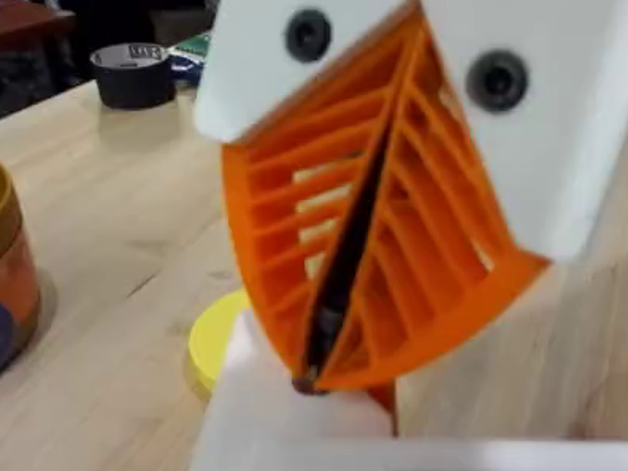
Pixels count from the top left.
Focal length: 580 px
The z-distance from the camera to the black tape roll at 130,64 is 662mm.
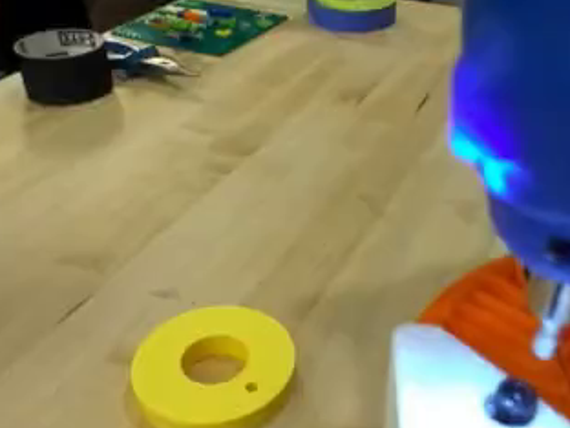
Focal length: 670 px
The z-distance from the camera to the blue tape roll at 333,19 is 869mm.
